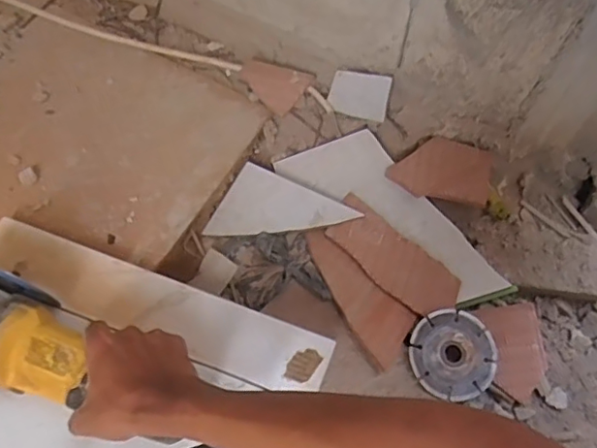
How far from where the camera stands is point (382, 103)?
2.375 feet

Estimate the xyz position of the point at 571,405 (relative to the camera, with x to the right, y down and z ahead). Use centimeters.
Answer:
(30.6, 20.4, 61.6)

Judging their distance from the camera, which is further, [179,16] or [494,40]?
[179,16]

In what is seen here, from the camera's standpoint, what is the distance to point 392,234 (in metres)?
0.679

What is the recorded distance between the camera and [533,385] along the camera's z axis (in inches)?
24.46

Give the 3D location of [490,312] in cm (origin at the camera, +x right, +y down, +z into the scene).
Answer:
(22.4, 10.3, 64.3)

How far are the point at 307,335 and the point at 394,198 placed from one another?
0.709 feet

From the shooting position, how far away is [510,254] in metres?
0.660

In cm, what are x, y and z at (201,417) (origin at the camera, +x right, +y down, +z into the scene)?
(-6.9, 13.8, 40.7)

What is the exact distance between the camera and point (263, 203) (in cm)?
72.2

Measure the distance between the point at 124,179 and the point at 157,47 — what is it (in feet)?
0.741

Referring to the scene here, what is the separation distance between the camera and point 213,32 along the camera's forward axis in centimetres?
82.3

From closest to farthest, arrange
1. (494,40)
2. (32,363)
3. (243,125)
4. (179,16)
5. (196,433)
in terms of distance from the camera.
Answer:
(196,433) → (32,363) → (494,40) → (243,125) → (179,16)

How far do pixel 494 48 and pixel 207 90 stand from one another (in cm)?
38.8

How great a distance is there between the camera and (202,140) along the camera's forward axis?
29.51 inches

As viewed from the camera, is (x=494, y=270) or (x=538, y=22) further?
(x=494, y=270)

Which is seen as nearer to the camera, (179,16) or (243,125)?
(243,125)

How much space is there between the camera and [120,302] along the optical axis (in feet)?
2.069

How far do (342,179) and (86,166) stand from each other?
322mm

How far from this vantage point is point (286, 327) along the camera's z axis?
600 mm

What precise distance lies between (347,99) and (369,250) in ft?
0.717

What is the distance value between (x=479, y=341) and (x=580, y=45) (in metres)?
0.330

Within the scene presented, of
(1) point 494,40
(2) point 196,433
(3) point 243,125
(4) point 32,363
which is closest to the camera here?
(2) point 196,433
